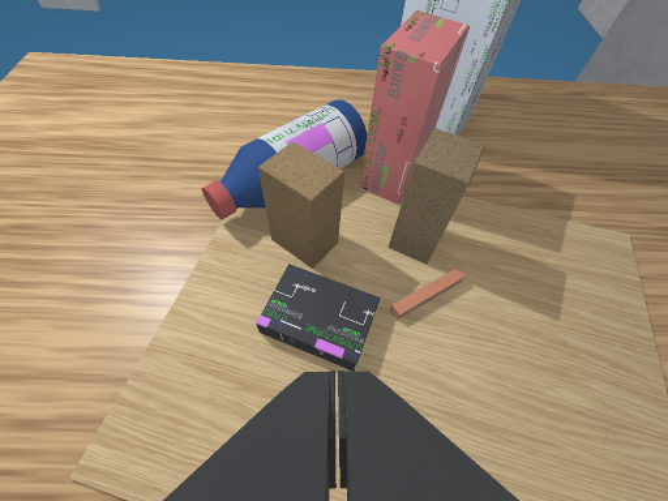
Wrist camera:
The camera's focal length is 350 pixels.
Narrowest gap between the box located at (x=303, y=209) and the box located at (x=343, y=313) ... 1.3 cm
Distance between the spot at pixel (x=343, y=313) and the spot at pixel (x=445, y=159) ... 12.6 cm
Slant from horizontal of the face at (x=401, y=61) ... 90°
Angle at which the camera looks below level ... 57°
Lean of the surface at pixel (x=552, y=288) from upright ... 90°
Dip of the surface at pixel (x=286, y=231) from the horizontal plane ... 90°
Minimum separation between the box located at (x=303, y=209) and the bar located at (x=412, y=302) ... 7.1 cm
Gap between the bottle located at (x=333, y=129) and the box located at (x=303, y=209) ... 0.6 cm
